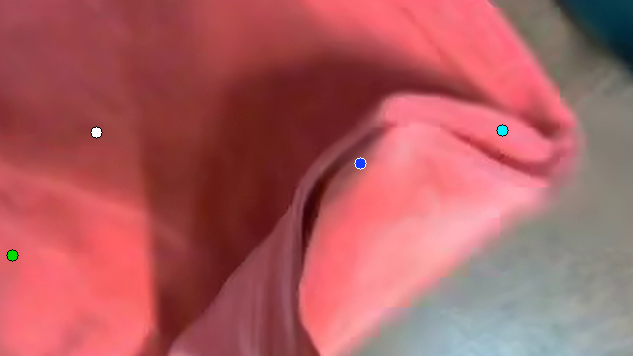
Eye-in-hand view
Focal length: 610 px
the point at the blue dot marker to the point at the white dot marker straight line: 8.5 cm
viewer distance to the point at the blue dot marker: 14.3 cm
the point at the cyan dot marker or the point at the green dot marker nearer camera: the point at the cyan dot marker
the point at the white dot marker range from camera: 18.0 cm
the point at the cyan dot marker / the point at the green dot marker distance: 19.4 cm
